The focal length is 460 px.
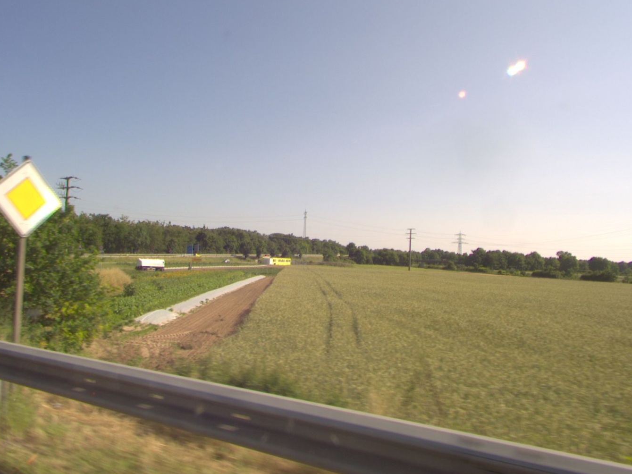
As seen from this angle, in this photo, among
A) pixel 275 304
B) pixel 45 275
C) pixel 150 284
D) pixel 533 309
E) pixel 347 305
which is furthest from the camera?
pixel 150 284

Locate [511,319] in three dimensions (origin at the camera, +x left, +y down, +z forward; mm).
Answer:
(-12166, 5012, 30560)

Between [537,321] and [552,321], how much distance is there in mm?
2329

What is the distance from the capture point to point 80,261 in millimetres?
12428

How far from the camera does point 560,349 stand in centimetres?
2055

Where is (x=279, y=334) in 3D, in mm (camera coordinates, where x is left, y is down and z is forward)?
(1715, 4235, 20898)

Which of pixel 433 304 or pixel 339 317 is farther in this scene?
pixel 433 304

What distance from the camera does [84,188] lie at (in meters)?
5.08

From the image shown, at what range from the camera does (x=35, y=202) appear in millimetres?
4817

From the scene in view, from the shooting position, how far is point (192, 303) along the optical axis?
38868 millimetres

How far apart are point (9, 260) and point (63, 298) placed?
9.23 ft

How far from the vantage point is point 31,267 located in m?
10.7

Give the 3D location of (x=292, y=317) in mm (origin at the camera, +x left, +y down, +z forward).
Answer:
(1368, 4436, 26470)

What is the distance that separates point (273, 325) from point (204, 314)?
1190 cm

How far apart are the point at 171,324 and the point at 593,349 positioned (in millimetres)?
22320

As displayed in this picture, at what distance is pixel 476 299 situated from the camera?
47.5 meters

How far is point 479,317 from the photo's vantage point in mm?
28913

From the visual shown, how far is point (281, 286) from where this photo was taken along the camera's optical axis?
162ft

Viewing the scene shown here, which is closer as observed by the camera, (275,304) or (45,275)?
(45,275)

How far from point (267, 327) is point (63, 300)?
1211cm

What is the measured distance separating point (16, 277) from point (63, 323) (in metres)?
2.07

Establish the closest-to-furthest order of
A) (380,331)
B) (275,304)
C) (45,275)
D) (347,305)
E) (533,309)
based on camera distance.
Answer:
(45,275) → (380,331) → (275,304) → (347,305) → (533,309)

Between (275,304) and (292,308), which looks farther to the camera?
(275,304)
